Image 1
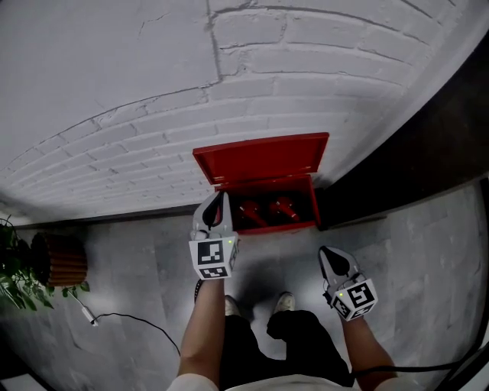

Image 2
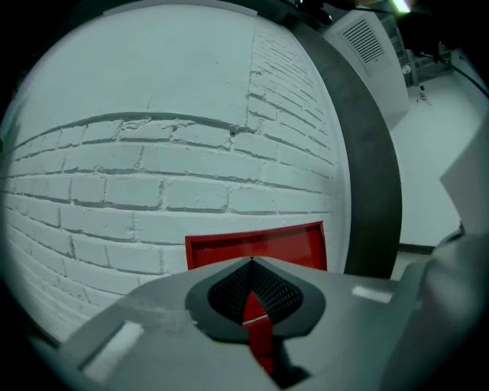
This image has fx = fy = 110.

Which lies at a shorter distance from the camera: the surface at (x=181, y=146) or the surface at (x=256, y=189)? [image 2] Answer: the surface at (x=181, y=146)
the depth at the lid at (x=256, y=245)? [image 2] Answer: 23.3 centimetres
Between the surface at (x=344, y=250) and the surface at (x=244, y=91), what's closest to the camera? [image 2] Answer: the surface at (x=244, y=91)
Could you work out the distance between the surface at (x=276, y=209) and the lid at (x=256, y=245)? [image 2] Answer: 9.4 centimetres
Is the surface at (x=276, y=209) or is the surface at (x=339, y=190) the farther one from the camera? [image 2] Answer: the surface at (x=339, y=190)
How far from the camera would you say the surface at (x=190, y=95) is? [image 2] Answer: 18.7 centimetres
